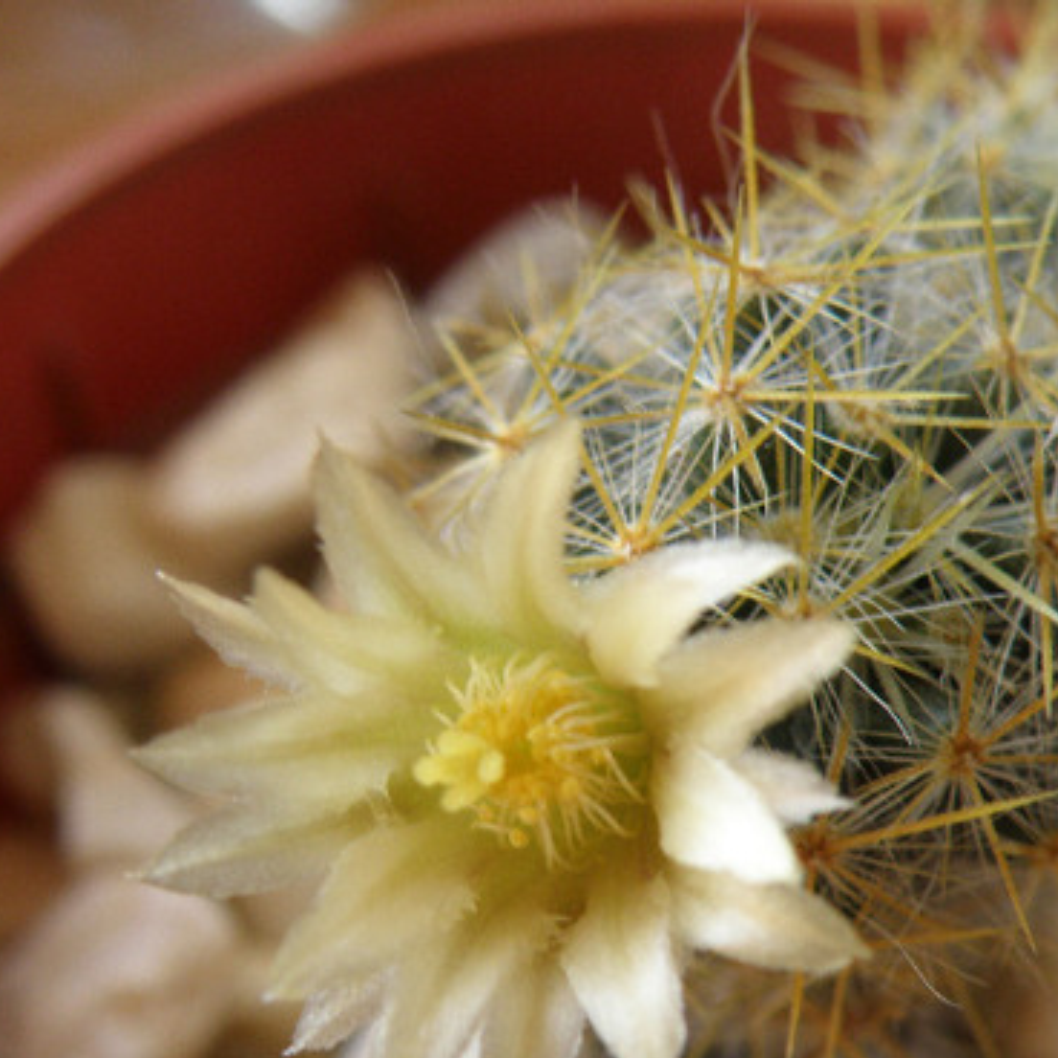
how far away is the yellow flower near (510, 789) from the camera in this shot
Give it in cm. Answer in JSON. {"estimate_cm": 7}
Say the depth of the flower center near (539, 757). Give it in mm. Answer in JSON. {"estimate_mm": 74}
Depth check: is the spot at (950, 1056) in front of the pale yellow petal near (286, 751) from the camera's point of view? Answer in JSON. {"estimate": false}
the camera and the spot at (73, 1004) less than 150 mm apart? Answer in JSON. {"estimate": true}
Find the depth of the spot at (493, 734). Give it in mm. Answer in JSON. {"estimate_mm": 73}
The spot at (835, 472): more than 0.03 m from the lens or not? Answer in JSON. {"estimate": true}
